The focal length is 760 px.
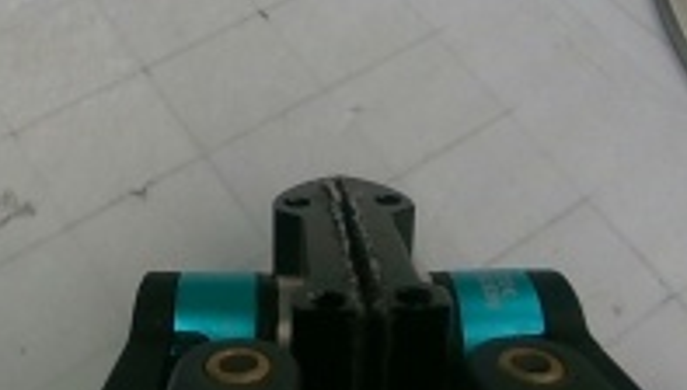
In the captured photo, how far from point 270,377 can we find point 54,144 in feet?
0.232

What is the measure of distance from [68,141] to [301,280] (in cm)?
5.9

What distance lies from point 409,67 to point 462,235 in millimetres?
32

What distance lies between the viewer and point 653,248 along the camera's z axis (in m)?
0.123

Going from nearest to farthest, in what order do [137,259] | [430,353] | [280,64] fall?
[430,353] < [137,259] < [280,64]

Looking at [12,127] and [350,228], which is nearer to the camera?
[350,228]

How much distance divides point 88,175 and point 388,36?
0.057 m

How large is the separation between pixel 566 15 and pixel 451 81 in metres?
0.028

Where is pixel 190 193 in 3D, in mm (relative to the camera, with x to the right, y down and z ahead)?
(-24, 0, 115)

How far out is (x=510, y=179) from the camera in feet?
0.411

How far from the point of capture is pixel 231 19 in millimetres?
132

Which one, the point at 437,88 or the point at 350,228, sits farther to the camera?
the point at 437,88

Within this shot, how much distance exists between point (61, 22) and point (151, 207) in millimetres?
39

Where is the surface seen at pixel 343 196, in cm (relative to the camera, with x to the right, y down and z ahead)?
(0.0, 0.0, 9.2)

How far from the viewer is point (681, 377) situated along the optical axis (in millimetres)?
114

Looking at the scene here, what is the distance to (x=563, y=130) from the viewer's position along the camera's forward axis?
0.131 metres

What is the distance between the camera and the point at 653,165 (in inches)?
5.14

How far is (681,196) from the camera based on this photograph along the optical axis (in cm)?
12.9

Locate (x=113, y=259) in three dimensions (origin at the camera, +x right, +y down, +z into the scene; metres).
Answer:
(-0.034, 0.010, 0.108)

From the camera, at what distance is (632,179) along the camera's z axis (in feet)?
0.422

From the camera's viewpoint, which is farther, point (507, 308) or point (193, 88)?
point (193, 88)

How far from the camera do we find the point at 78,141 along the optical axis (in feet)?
0.383

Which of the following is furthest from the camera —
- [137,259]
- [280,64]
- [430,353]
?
[280,64]
